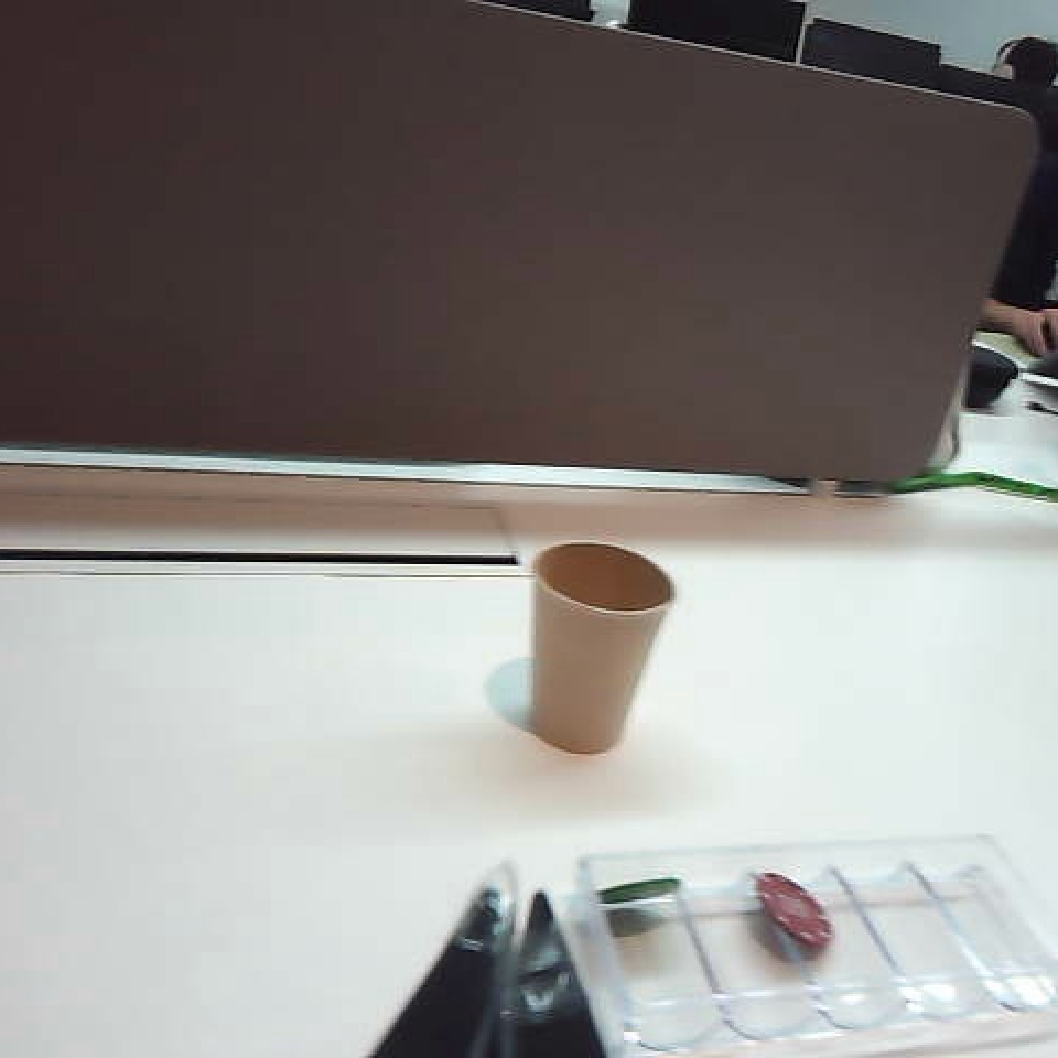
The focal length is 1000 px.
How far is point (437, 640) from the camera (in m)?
0.589
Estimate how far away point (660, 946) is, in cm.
41.1
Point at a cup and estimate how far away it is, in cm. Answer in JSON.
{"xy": [580, 704], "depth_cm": 49.6}
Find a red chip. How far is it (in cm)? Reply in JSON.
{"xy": [792, 904], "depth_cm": 43.4}
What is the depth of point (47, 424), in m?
0.685
